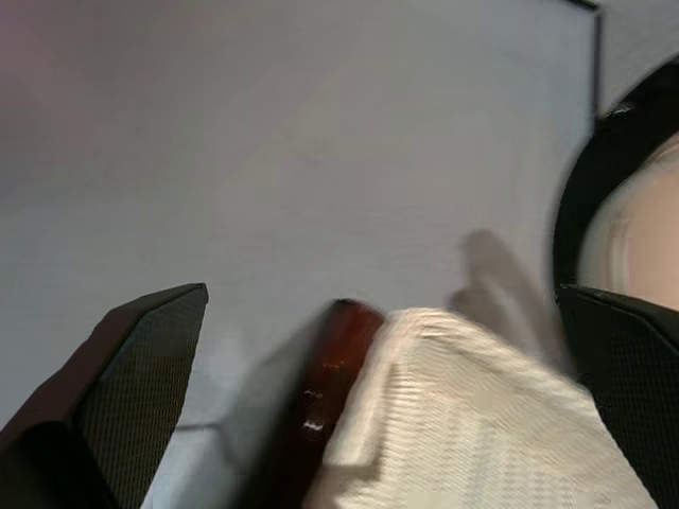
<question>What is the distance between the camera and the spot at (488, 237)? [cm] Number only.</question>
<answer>84.6</answer>
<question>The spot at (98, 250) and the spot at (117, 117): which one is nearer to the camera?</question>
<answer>spot at (98, 250)</answer>
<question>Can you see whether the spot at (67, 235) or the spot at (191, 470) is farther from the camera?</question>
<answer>spot at (67, 235)</answer>
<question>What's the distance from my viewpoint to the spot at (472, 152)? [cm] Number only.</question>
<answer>95.2</answer>
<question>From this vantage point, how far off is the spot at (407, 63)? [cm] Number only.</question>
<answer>106.3</answer>
